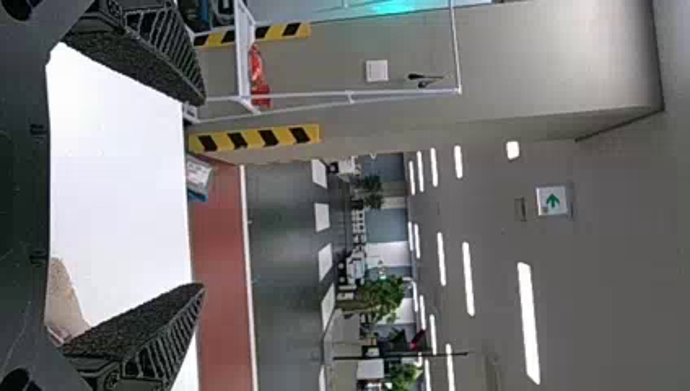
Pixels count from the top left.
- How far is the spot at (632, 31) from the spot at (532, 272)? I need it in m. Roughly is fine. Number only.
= 2.5
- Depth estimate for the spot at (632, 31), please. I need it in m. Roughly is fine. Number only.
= 1.9
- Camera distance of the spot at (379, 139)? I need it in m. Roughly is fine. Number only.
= 2.3
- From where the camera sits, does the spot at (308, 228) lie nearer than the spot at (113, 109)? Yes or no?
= no
